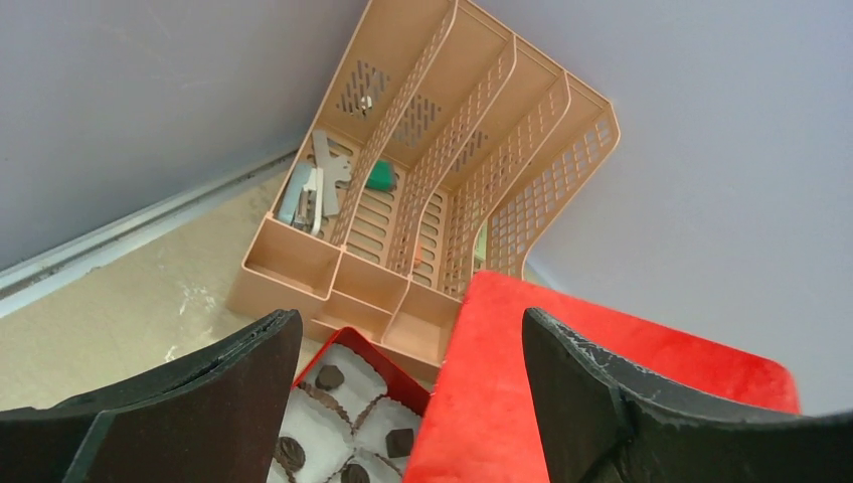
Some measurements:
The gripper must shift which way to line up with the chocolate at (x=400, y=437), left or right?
left
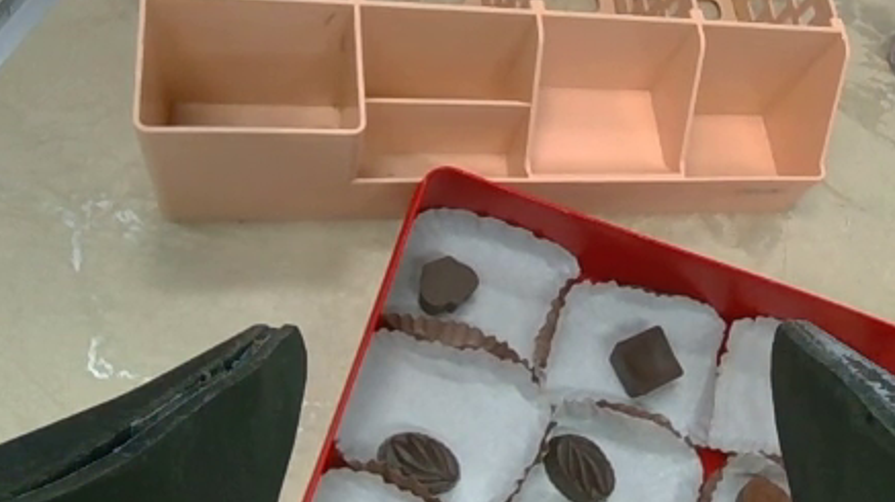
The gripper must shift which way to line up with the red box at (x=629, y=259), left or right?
right
